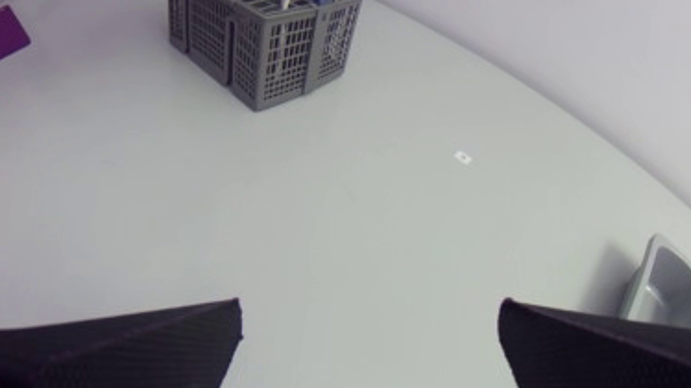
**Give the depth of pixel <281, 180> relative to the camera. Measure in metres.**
0.392 metres.

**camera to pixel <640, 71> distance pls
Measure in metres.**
0.495 metres.

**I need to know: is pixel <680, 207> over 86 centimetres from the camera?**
No.

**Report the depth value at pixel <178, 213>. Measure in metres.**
0.346 metres.

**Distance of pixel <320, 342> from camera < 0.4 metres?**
Yes.

